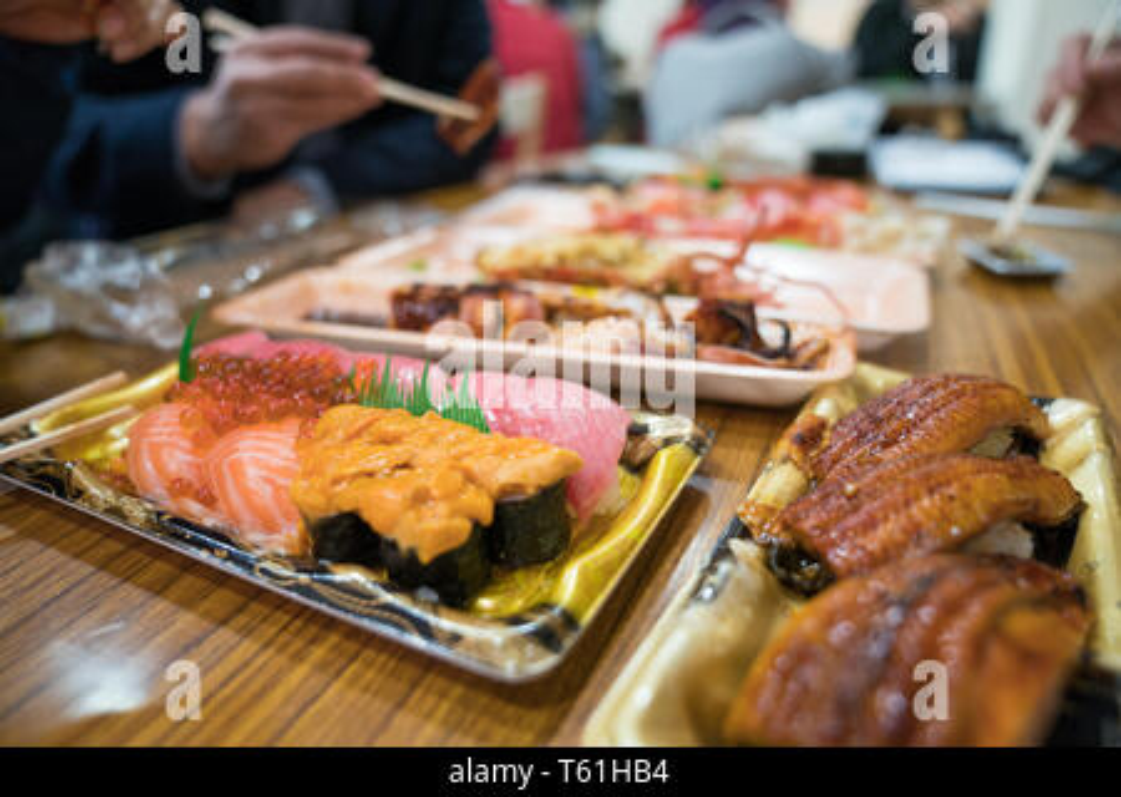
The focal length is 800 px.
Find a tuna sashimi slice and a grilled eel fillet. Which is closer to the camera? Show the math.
Tuna sashimi slice: at (559, 427), depth: about 22.6 cm
Grilled eel fillet: at (908, 631), depth: about 16.3 cm
Compare the depths: 16.3 < 22.6
Answer: grilled eel fillet
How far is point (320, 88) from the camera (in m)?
0.453
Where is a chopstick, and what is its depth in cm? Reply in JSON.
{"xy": [384, 83], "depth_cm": 47.7}
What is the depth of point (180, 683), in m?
0.182
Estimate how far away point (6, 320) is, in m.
0.341
